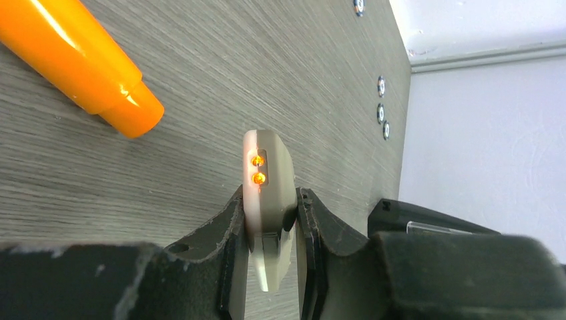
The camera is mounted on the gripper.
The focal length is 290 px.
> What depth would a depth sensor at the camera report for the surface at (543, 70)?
0.654 meters
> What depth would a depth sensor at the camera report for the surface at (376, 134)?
0.537 meters
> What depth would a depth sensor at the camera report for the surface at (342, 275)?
0.049 meters
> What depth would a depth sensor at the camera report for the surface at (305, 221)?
0.102 meters
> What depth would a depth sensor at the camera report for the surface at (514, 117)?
0.660 meters
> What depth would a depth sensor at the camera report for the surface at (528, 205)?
0.604 meters
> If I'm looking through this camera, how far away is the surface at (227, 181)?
0.223 meters
